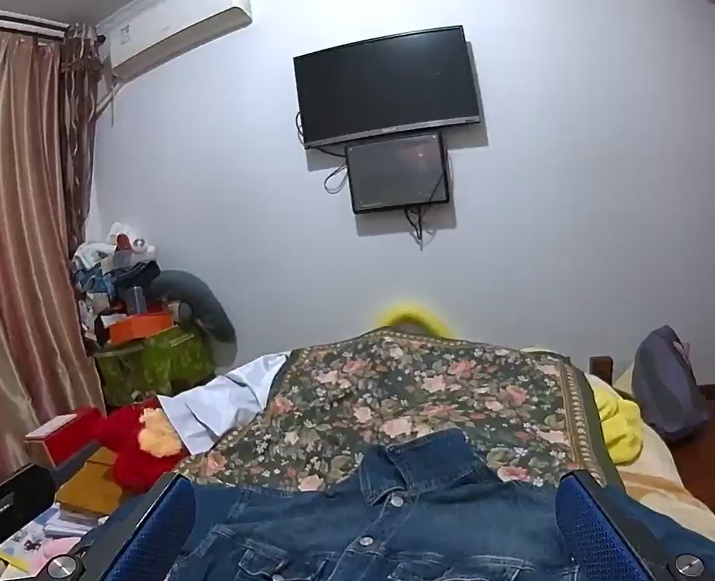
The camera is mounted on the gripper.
At what distance from the camera does the spot at pixel <213, 483> appear? Answer in a sentence.
Answer:
It's roughly 2.2 feet from the lens.
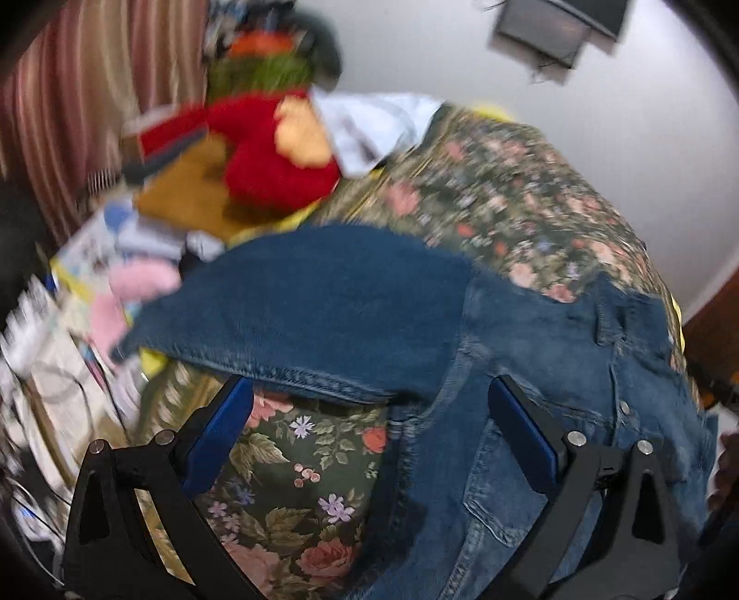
At what distance from the camera does the spot at pixel <298, 253> appear? Answer in a sentence.
Answer:
It's roughly 0.8 feet from the lens.
